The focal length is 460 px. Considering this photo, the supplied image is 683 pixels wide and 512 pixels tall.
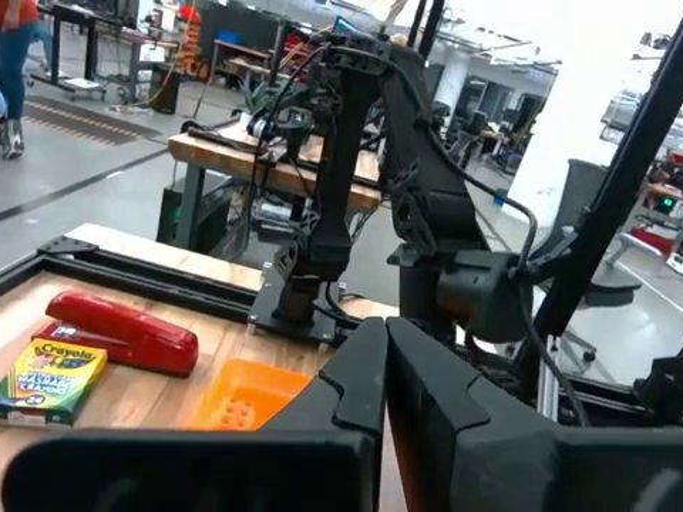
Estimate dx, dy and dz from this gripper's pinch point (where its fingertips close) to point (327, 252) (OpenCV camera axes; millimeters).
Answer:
(-30, -25, 532)

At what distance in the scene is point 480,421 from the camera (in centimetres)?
5.9

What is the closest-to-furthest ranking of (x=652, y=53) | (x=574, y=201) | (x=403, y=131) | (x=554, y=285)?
(x=403, y=131), (x=554, y=285), (x=574, y=201), (x=652, y=53)

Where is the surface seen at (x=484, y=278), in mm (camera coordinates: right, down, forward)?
(146, 23, 468)

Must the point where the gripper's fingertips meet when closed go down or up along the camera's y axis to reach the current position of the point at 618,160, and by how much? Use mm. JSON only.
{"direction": "up", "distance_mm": 140}

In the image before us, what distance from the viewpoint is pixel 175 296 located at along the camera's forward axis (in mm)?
671

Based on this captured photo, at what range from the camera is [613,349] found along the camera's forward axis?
9.856ft

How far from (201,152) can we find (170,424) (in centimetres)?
134.3

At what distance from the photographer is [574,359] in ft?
8.903

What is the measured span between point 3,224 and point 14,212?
0.487 feet

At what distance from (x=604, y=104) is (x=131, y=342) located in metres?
5.326

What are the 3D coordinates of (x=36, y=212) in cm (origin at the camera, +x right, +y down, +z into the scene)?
(-180.1, -25.5, 273.3)

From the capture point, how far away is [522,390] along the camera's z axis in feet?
2.260

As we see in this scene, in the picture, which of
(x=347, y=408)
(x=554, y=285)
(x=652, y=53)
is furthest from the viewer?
(x=652, y=53)

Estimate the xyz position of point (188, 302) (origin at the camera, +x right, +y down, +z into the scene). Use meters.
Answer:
(-0.222, 0.068, 0.673)

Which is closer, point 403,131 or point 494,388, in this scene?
point 494,388

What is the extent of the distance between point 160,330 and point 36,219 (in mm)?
2645

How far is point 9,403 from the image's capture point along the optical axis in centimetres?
41.8

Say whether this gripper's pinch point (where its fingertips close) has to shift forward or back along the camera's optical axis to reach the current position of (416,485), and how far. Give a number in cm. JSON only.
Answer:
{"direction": "back", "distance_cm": 3.2}

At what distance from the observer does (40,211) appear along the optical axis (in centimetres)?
276.2

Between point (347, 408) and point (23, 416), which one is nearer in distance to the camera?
point (347, 408)

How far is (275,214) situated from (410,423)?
278.5 cm

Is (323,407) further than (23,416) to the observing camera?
No

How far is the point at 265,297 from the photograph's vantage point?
2.339ft

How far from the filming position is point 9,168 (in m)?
3.196

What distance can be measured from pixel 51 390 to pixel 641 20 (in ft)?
18.369

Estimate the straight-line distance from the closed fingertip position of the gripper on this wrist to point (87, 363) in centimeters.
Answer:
48.5
